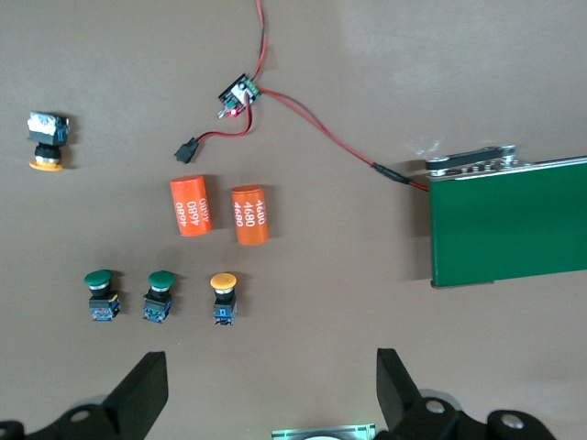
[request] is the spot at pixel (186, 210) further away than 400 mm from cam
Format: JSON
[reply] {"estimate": true}
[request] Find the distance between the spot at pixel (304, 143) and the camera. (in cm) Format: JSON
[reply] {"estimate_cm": 50.4}
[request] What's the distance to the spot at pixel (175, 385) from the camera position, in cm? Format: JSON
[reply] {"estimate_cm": 64.4}
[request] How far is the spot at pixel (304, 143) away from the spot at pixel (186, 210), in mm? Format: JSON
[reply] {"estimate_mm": 191}
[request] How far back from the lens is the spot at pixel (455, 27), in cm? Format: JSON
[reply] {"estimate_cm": 45.2}
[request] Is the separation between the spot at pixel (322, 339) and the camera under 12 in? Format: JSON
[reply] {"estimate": false}
